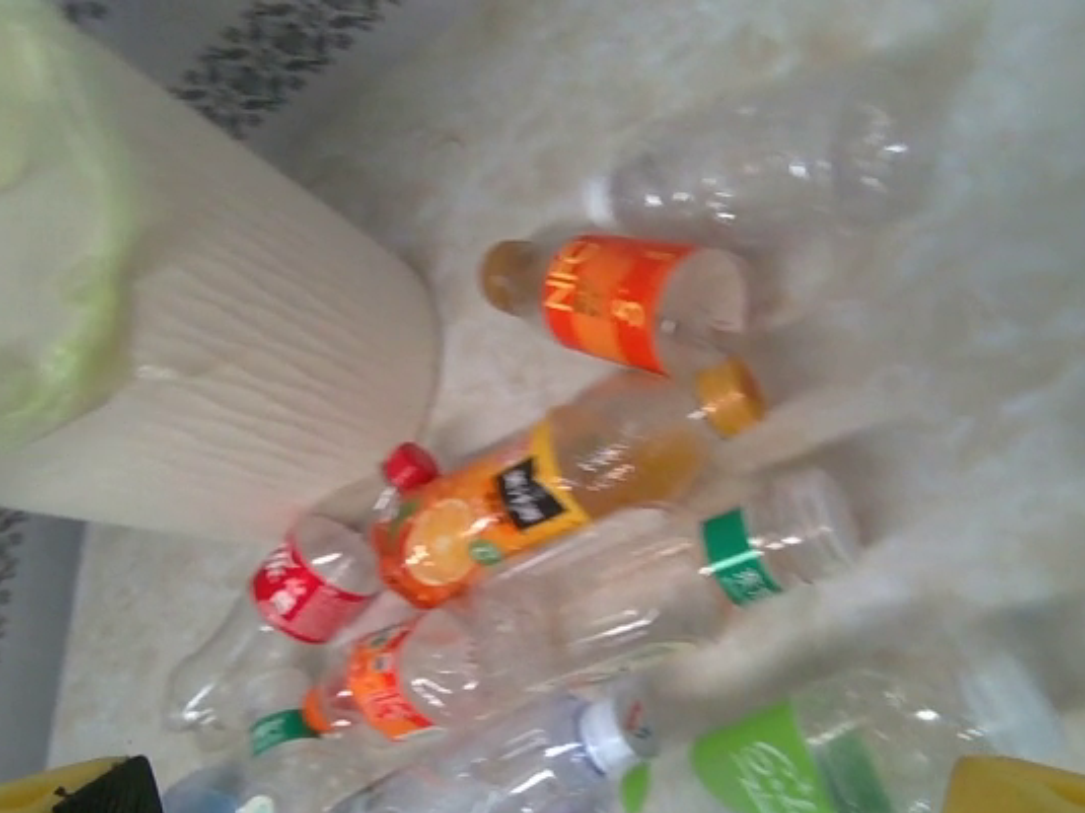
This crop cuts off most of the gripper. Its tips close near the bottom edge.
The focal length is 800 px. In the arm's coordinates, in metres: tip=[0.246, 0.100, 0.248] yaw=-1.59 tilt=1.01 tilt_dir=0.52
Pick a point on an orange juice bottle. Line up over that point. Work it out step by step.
Orange juice bottle: at (637, 436)
Spot straight below the gripper: (994, 794)
Error right in the image ~ -0.101 m
Error up in the image ~ 0.143 m
Image right, in the arm's axes = (cos(yaw), sin(yaw)) = (cos(-1.59), sin(-1.59)) = (-0.019, -1.000)
Image up, in the arm's axes = (-sin(yaw), cos(yaw)) = (1.000, -0.019)
Move = error right * image right + error up * image up = -0.101 * (-0.019, -1.000) + 0.143 * (1.000, -0.019) = (0.145, 0.098) m
Target = tip + move = (0.246, 0.100) + (0.145, 0.098) = (0.391, 0.198) m
Distance to move = sqrt(0.145**2 + 0.098**2) = 0.175 m
Lined up before the move (within 0.02 m)? 0.175 >= 0.02, so no
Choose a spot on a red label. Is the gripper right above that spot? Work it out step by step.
Red label: at (295, 599)
Spot straight below the gripper: (994, 794)
Error right in the image ~ -0.321 m
Error up in the image ~ 0.106 m
Image right, in the arm's axes = (cos(yaw), sin(yaw)) = (cos(-1.59), sin(-1.59)) = (-0.019, -1.000)
Image up, in the arm's axes = (-sin(yaw), cos(yaw)) = (1.000, -0.019)
Move = error right * image right + error up * image up = -0.321 * (-0.019, -1.000) + 0.106 * (1.000, -0.019) = (0.112, 0.319) m
Target = tip + move = (0.246, 0.100) + (0.112, 0.319) = (0.358, 0.419) m
Distance to move = sqrt(0.112**2 + 0.319**2) = 0.338 m
Lined up (within 0.02 m)? 0.338 >= 0.02, so no
